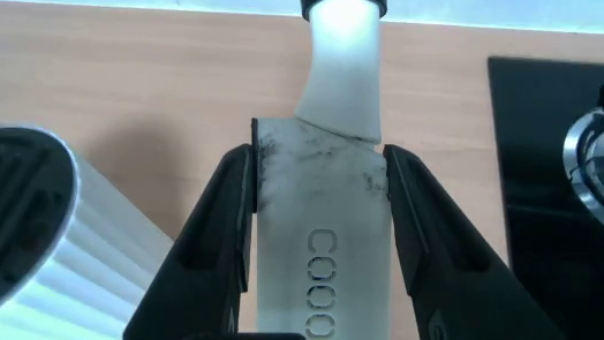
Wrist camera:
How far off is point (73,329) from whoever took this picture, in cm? 23.4 cm
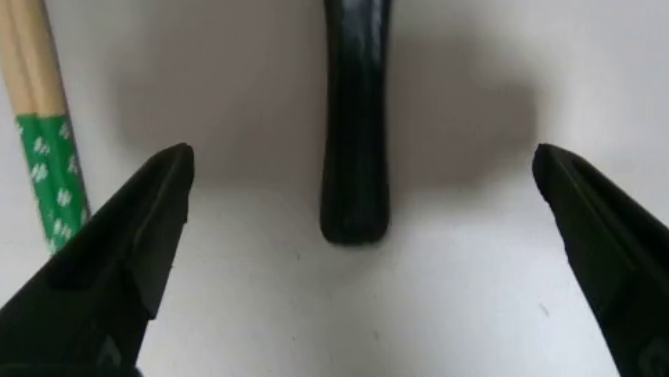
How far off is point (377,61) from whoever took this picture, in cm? 13.0 cm
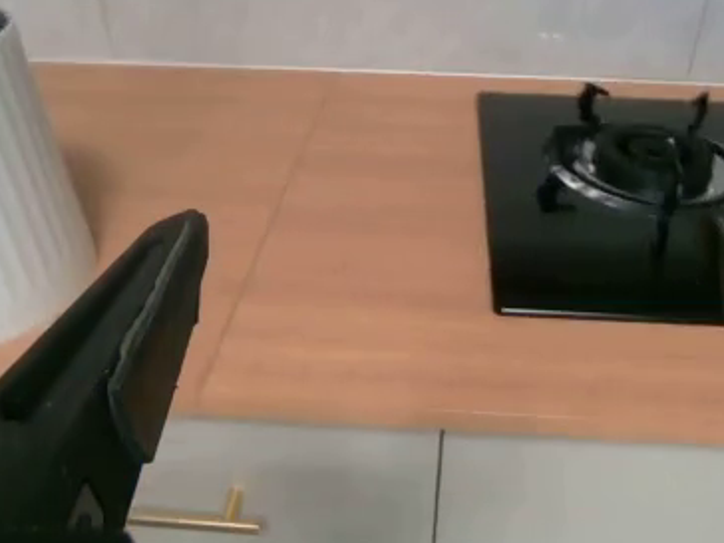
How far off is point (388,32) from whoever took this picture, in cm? 83.8 cm
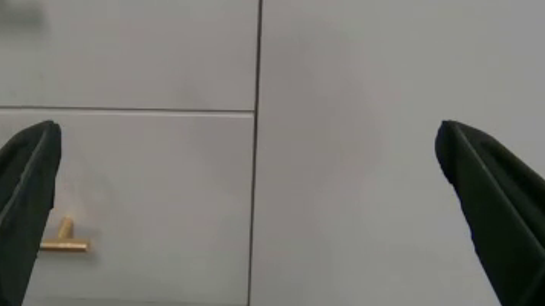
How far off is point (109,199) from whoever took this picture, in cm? 36.9 cm
